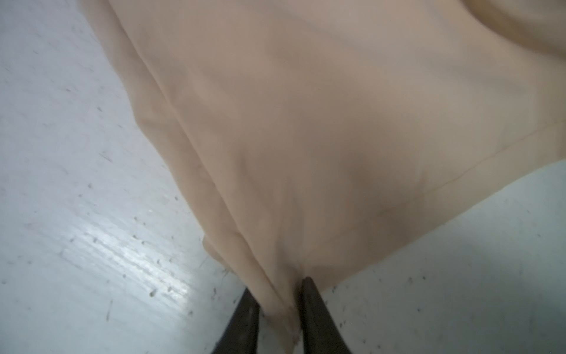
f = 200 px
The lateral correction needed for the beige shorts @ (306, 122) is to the right.
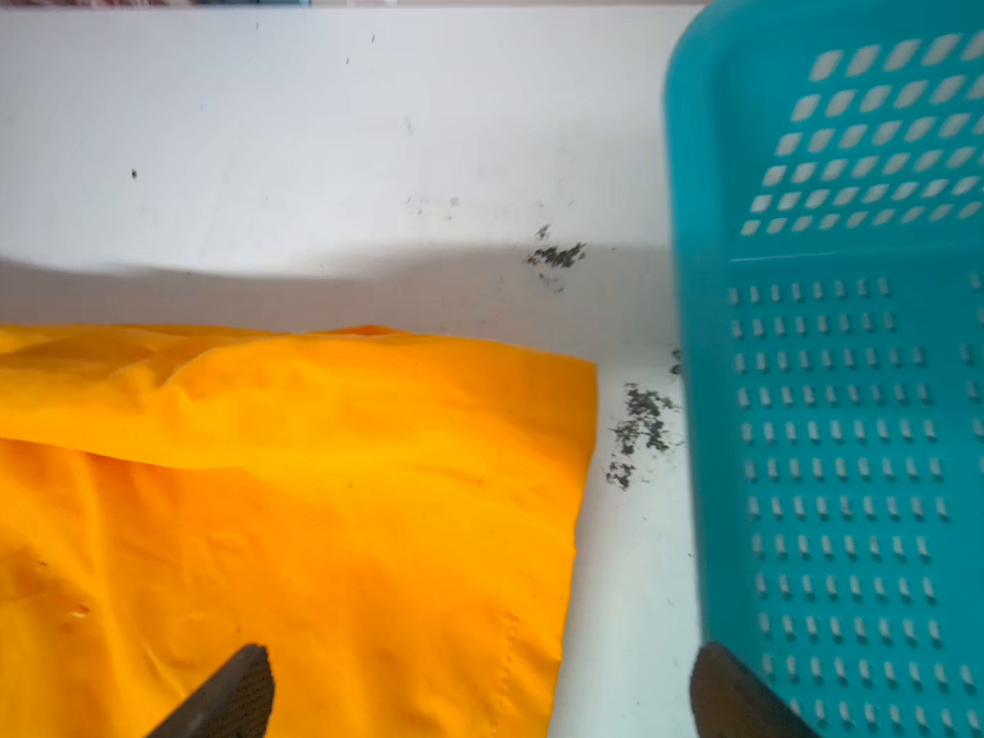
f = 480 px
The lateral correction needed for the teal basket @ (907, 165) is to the right.
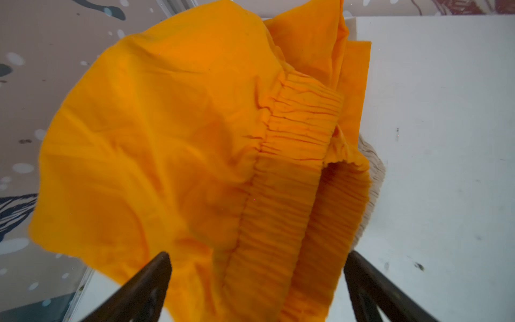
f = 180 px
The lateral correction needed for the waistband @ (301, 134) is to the right.
